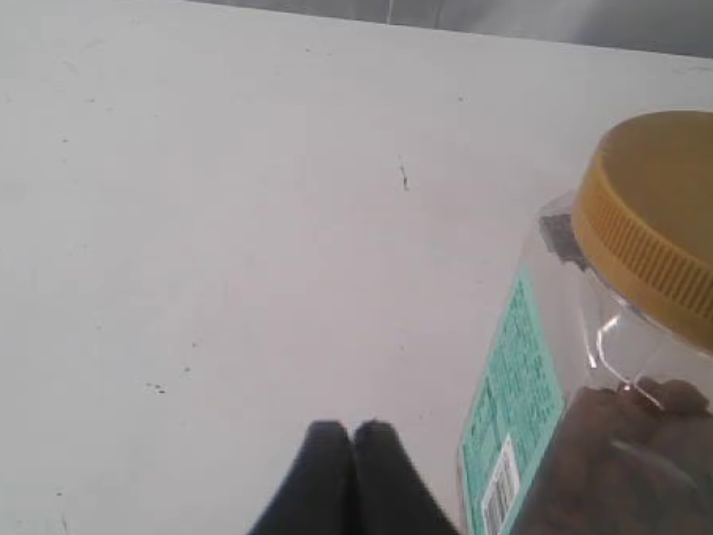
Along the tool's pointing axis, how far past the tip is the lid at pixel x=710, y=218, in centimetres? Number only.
7.3
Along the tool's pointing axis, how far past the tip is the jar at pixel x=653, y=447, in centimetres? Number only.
6.0
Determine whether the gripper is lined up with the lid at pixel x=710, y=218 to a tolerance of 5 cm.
no
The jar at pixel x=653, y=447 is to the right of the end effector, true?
yes
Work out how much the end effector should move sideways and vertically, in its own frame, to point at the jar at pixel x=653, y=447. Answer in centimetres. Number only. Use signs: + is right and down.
(7.3, 3.3)
